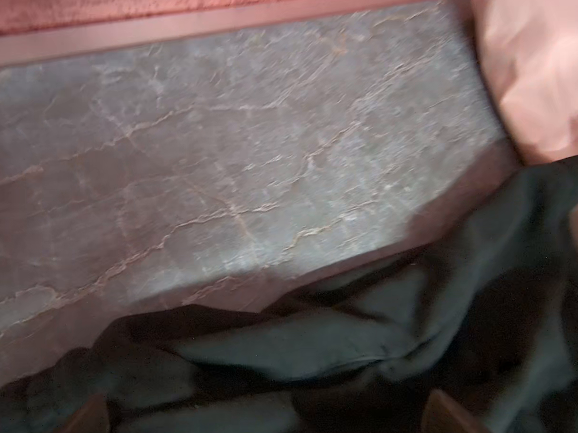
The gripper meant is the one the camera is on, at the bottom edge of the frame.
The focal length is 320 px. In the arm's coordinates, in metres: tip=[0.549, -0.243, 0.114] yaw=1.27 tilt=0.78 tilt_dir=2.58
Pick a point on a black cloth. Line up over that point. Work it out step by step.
Black cloth: pixel (265, 411)
Where the gripper would land: (227, 379)
Error right in the image ≈ 0.017 m
Error up in the image ≈ -0.012 m
Image right, in the arm's axes = (cos(yaw), sin(yaw)) = (cos(1.27), sin(1.27)) = (0.296, 0.955)
Image up, in the arm's axes = (-sin(yaw), cos(yaw)) = (-0.955, 0.296)
Move = error right · image right + error up · image up = 0.017 · (0.296, 0.955) + (-0.012) · (-0.955, 0.296) = (0.016, 0.013) m
Target = tip + move = (0.549, -0.243) + (0.016, 0.013) = (0.565, -0.230) m
Length of the move = √(0.016² + 0.013²) = 0.021 m
Lined up to begin with (within 0.02 m)? 0.021 ≥ 0.02, so no
